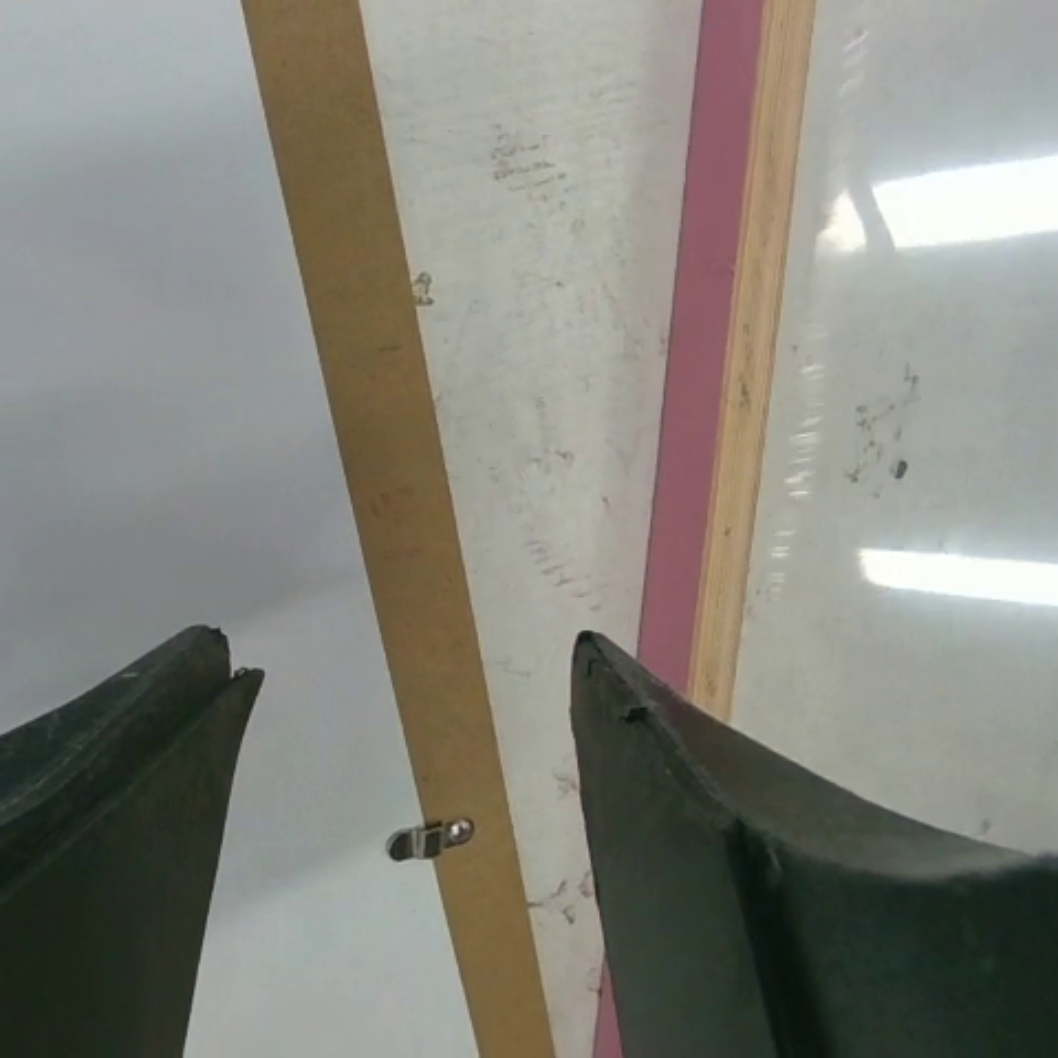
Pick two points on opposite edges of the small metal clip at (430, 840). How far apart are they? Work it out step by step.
Actual size ≈ 2.1 cm
Endpoints: (389, 850), (473, 831)
Size in the image = √((473 - 389)² + (850 - 831)²) = 86 px
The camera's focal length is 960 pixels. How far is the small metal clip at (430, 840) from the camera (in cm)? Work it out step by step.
Depth = focal length × actual size / size in the image = 960 × 2.1 / 86 = 23.4 cm
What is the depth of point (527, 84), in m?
0.20
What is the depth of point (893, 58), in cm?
24.9
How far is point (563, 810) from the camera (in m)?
0.25
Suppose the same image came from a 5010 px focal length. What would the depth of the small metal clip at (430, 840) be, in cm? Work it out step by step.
Depth = focal length × actual size / size in the image = 5010 × 2.1 / 86 = 122.3 cm
